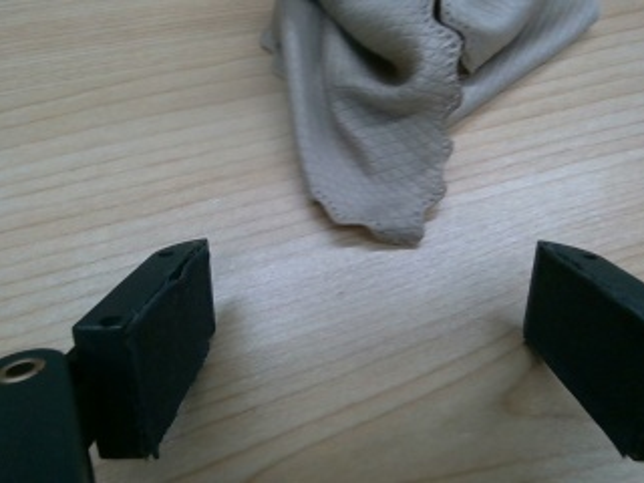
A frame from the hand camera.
What's the camera's distance to the surface at (143, 308)?
(A) 6.5 centimetres
(B) 13.3 centimetres
A
What's the camera's distance to the surface at (53, 425)?
(A) 10.8 centimetres
(B) 7.4 centimetres
(C) 5.1 centimetres
(D) 15.7 centimetres
C
What's the camera's distance to the surface at (395, 425)?
(A) 17.3 centimetres
(B) 9.3 centimetres
B
What's the camera's distance to the surface at (514, 220)?
(A) 19.1 centimetres
(B) 7.3 centimetres
(C) 11.8 centimetres
(D) 30.9 centimetres
C
